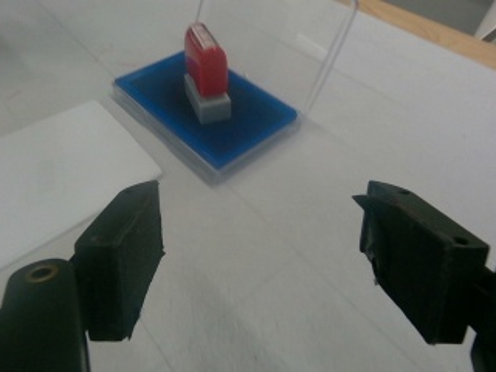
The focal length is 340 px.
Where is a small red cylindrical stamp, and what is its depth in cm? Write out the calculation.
Position in the image: (203, 51)
Endpoints: (198, 22), (213, 95)
Span in the image = sqrt((213 - 198)^2 + (95 - 22)^2) = 75 px
Real span ≈ 5.3 cm
Distance = focal length * real span / span in the image = 340 * 5.3 / 75 = 24.0 cm
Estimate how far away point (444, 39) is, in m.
0.410
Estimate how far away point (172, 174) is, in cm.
23.7
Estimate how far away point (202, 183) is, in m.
0.232
